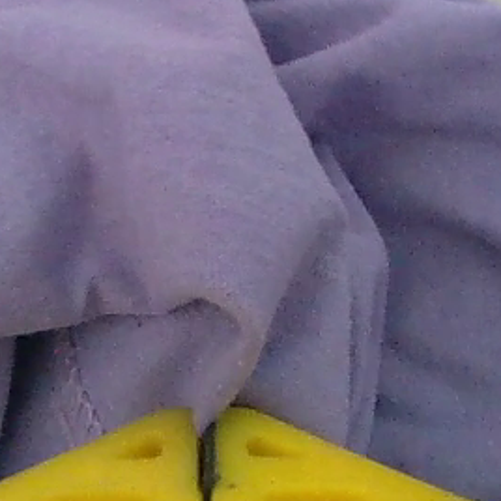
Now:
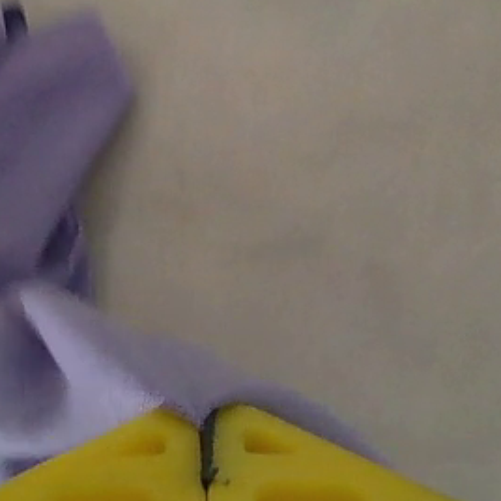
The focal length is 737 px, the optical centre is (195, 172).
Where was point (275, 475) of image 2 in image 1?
on the gripper
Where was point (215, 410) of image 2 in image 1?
on the gripper
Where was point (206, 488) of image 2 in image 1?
on the gripper
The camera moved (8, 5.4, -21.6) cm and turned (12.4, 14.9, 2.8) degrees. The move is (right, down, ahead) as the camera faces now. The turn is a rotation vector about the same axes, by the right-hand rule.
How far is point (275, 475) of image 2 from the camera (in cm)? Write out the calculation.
Same point in image 1: it moves with the camera, so can't triangulate
Depth: about 7.2 cm
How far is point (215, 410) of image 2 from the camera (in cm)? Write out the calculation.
Same point in image 1: it moves with the camera, so can't triangulate
Depth: about 8.7 cm
